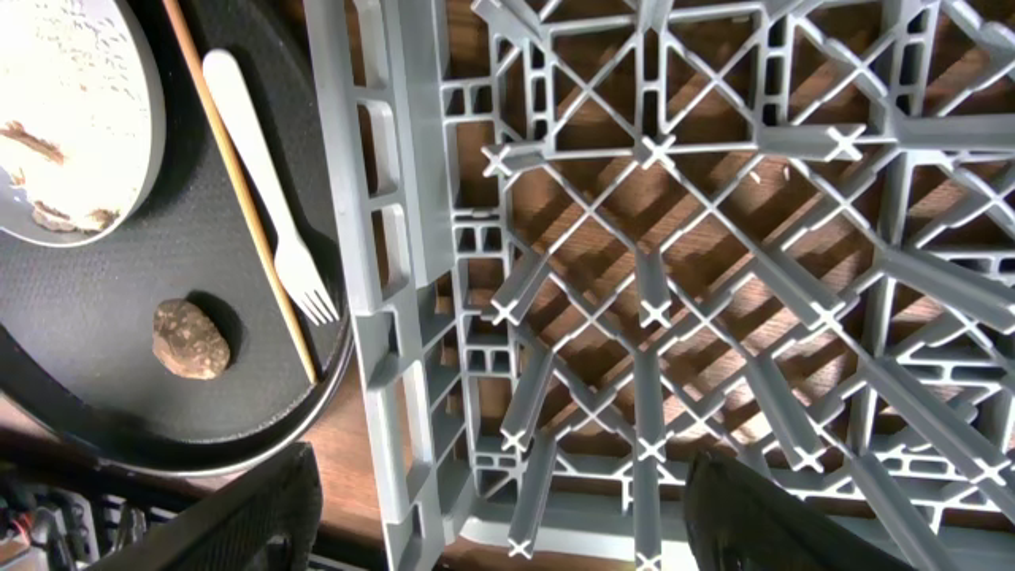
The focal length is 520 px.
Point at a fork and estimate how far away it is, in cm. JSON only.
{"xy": [271, 175], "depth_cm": 29.2}
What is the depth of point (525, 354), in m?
0.286
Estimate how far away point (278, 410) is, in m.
0.344
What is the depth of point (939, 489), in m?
0.252
